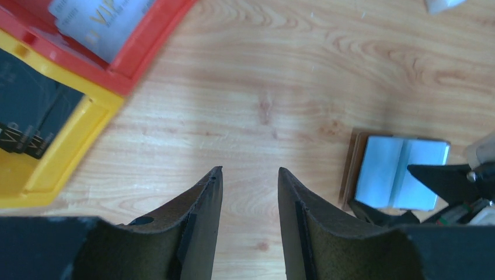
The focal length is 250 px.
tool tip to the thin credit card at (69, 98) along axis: 9.7 centimeters
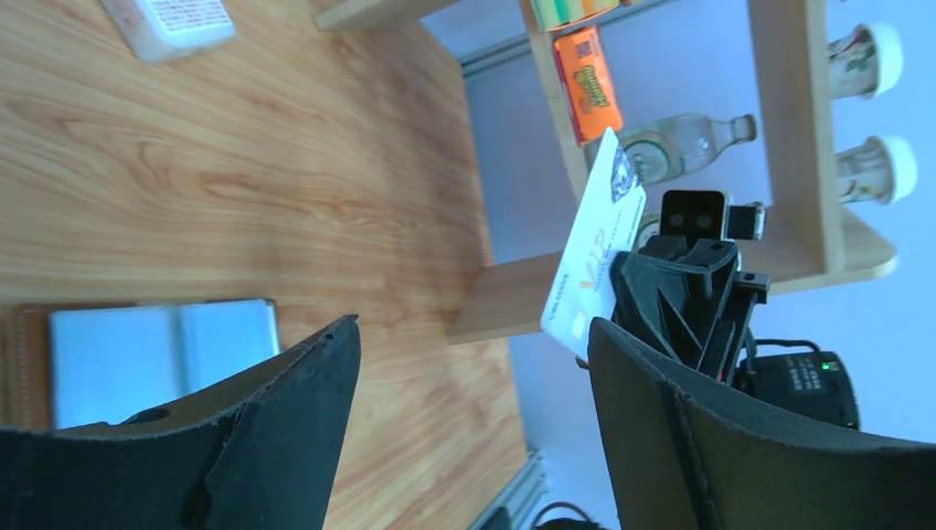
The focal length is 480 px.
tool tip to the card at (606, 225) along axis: 5.5 centimeters
